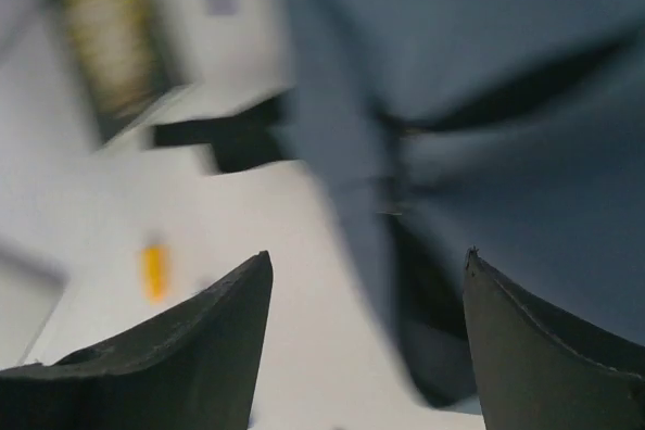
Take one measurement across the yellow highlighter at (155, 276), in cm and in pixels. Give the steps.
Real size ≈ 7.3 cm
Opposite edges: (155, 237), (155, 302)
Size in the image = 302 - 237 = 65 px
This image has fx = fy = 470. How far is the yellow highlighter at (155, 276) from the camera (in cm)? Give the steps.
Depth = focal length · real size / size in the image = 470 · 7.3 / 65 = 52.8 cm
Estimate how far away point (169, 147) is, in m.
0.502
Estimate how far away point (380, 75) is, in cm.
33.7
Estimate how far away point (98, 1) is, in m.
0.530
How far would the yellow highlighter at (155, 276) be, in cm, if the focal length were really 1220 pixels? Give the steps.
Depth = focal length · real size / size in the image = 1220 · 7.3 / 65 = 137.0 cm
